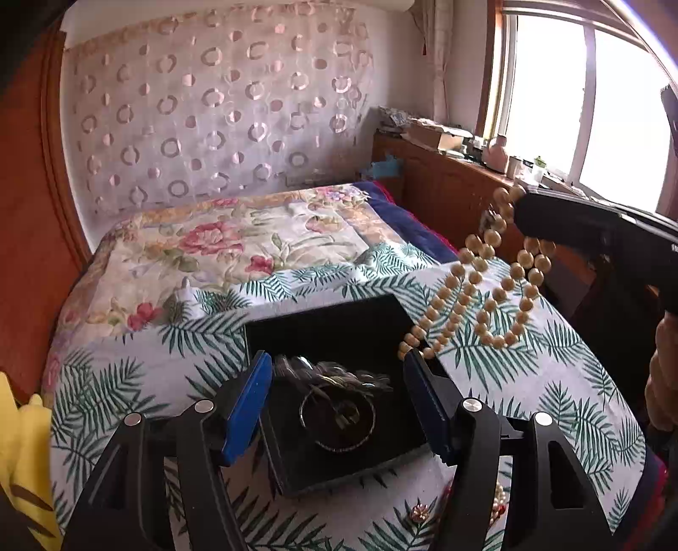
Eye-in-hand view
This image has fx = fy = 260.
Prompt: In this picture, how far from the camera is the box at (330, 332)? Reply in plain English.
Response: Somewhere near 0.215 meters.

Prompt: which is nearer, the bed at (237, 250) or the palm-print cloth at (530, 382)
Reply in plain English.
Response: the palm-print cloth

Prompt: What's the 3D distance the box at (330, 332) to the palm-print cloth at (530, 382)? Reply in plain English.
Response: approx 0.226 meters

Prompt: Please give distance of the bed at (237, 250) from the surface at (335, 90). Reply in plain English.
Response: It comes to 1.536 meters.

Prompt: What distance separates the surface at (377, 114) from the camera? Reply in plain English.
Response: I'd estimate 1.796 meters.

